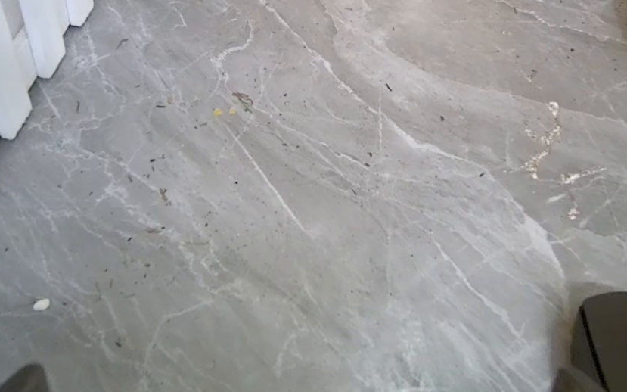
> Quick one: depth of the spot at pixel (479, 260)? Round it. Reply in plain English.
The spot at pixel (479, 260) is at a depth of 23 cm.
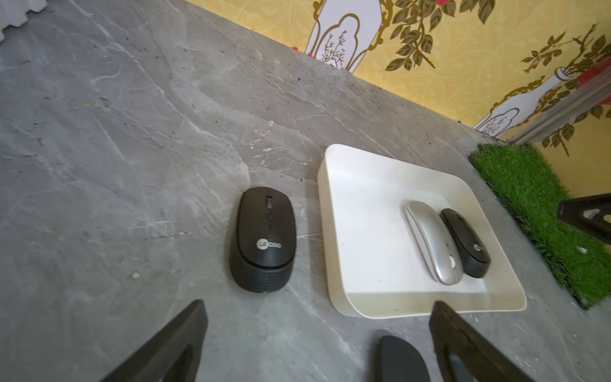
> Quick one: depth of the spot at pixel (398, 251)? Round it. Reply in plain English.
The spot at pixel (398, 251) is at a depth of 31 cm.
